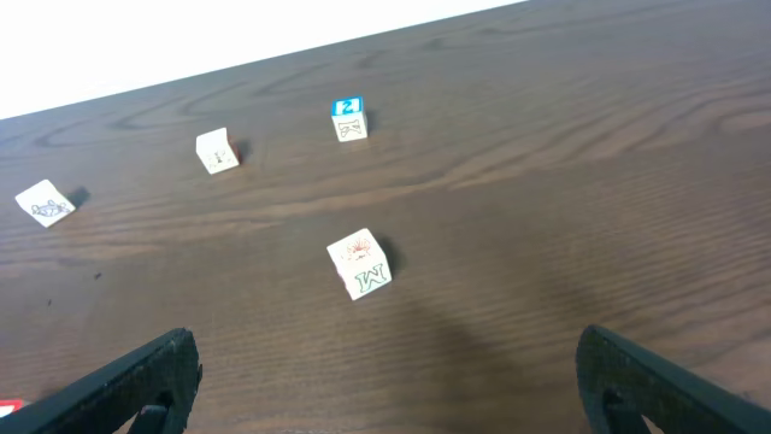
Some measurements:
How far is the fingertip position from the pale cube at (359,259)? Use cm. 15.8
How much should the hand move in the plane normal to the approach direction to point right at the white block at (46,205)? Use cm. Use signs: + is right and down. (-32.3, 7.4)
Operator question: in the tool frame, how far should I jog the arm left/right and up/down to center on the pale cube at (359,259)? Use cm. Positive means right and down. (-1.5, 6.0)
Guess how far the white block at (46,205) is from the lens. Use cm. 37.0
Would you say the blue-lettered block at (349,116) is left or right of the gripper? left
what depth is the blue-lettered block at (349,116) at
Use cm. 37.1
